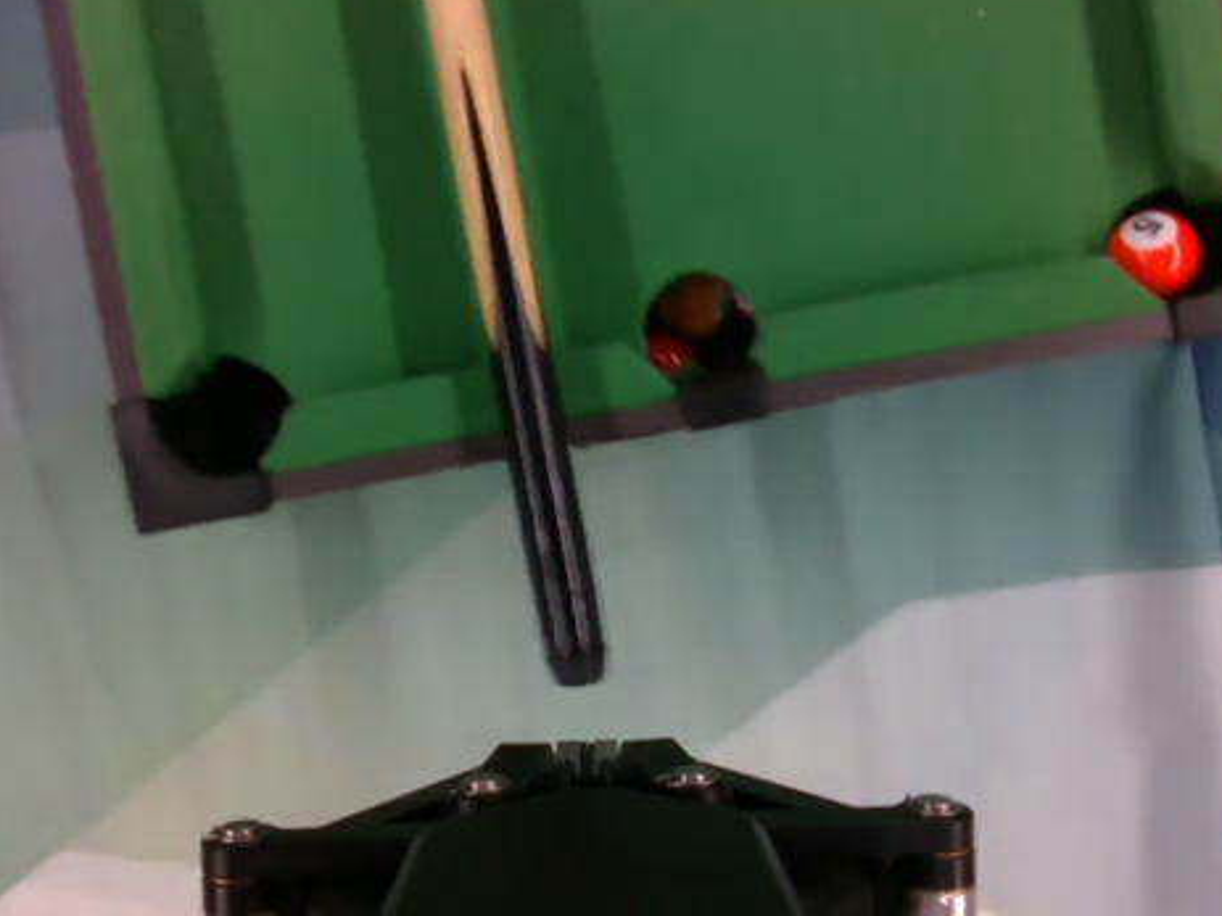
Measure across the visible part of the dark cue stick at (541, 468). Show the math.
Physical size ≈ 17.2 cm
Edges: (469, 82), (582, 684)
Apparent size = √((582 - 469)² + (684 - 82)²) = 613 px
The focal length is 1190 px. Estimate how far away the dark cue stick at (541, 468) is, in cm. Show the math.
Distance from the camera = focal length · physical size / apparent size = 1190 · 17.2 / 613 = 33.4 cm
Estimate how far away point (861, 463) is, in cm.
42.7
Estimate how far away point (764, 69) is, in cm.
36.5
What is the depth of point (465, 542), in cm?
42.3
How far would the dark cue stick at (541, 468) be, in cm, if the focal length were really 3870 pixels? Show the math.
Distance from the camera = focal length · physical size / apparent size = 3870 · 17.2 / 613 = 108.6 cm
